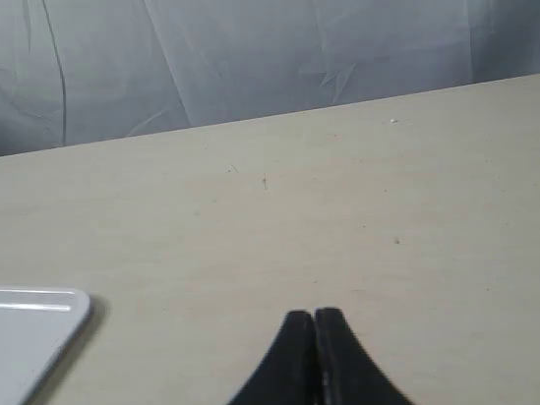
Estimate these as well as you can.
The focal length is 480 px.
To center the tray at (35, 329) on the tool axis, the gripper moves 0.22 m to the left and 0.15 m down.
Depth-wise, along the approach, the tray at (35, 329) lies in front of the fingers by 0.24 m.
